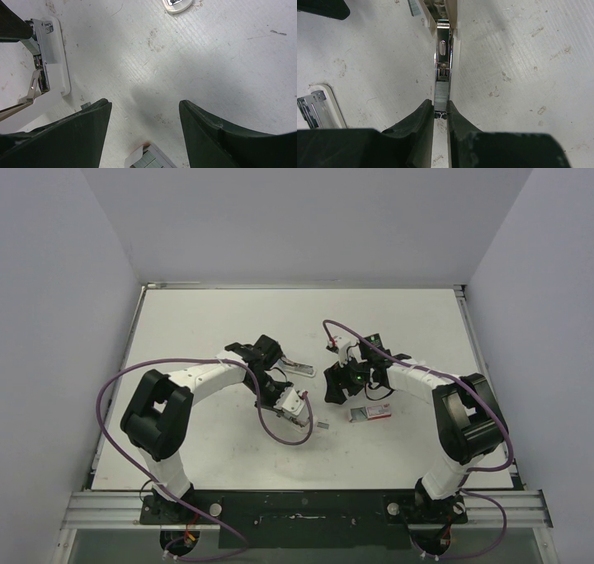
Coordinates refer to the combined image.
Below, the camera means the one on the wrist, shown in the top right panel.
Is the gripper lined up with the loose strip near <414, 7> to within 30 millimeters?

no

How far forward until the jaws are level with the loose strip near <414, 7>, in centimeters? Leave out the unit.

9.4

